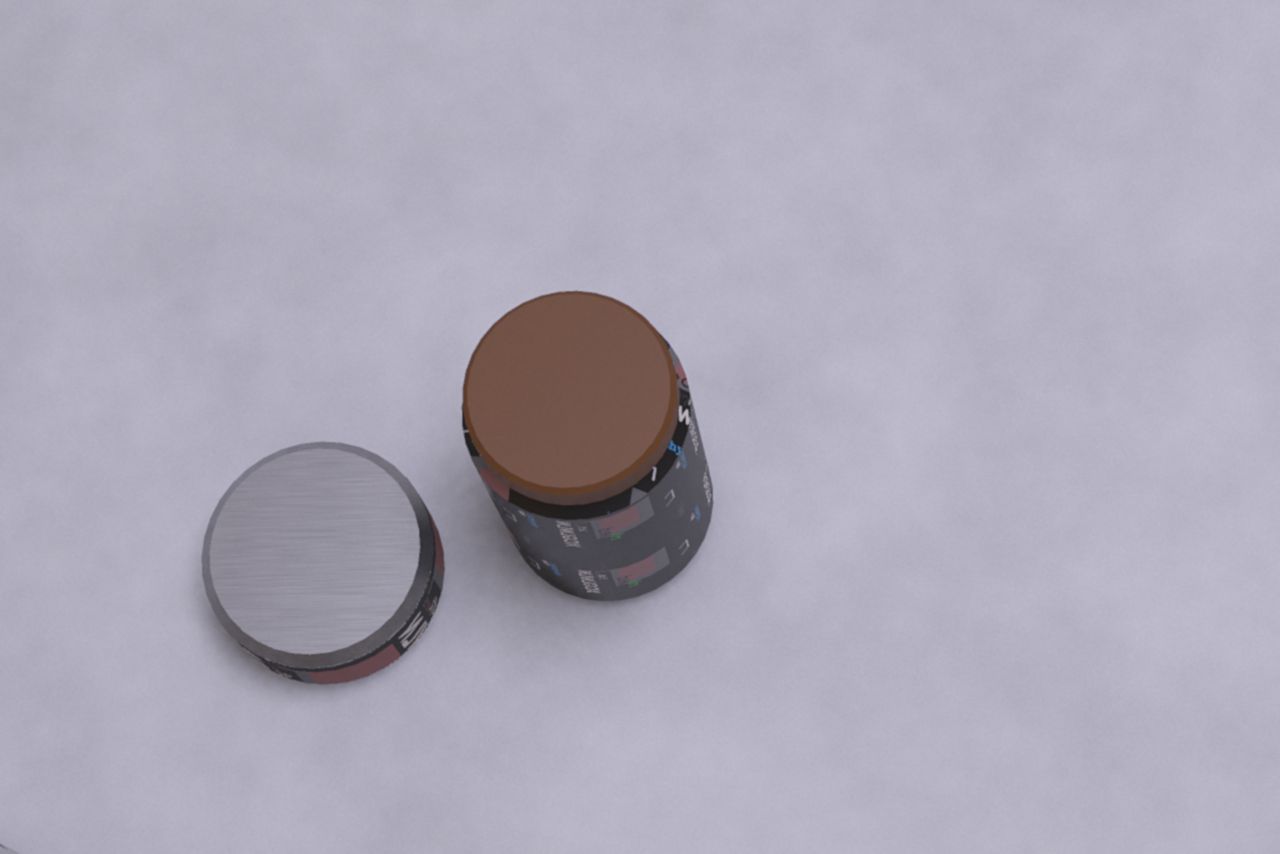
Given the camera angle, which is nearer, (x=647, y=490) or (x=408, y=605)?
(x=647, y=490)

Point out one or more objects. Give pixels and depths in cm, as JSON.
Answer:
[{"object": "can", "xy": [323, 563], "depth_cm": 99.7}]

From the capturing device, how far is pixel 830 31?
108.2 centimetres

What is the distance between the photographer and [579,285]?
3.472ft

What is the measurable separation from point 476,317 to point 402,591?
12.4cm

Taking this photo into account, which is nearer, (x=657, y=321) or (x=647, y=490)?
(x=647, y=490)

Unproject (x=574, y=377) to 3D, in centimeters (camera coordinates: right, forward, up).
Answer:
(-2.1, 90.6, 1.6)

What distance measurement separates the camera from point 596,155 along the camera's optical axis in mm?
1075

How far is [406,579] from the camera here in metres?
0.992

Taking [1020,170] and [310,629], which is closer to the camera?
[310,629]

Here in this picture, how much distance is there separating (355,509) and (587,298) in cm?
14.2

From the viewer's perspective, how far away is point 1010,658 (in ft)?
3.272

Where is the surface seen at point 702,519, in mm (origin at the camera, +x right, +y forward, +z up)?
(23, 998, -33)

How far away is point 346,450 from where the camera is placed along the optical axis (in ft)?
3.313

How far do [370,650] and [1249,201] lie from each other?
36.9cm

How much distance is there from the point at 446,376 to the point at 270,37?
164 mm

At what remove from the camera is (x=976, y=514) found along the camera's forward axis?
3.330ft

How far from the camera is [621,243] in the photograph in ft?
3.485
